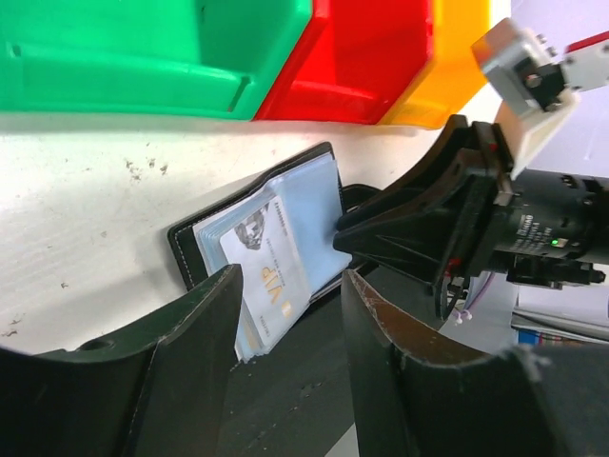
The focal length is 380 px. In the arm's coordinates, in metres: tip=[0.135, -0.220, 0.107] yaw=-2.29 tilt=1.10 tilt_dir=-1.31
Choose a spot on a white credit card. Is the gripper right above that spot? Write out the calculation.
White credit card: pixel (261, 243)
Spot straight below the gripper: (179, 256)
Gap right in the picture ≈ 0.051 m
Gap up in the picture ≈ 0.005 m
Picture right, in the arm's axes = (cos(yaw), sin(yaw)) = (cos(-2.29), sin(-2.29)) = (-0.659, -0.752)
Picture up, in the arm's axes = (-sin(yaw), cos(yaw)) = (0.752, -0.659)
Move = gap right * picture right + gap up * picture up = 0.051 * (-0.659, -0.752) + 0.005 * (0.752, -0.659) = (-0.030, -0.042) m
New position = tip + move = (0.135, -0.220) + (-0.030, -0.042) = (0.105, -0.262) m
Length of the move = sqrt((-0.030)^2 + (-0.042)^2) = 0.052 m
Lined up (within 0.02 m)? 0.052 >= 0.02, so no
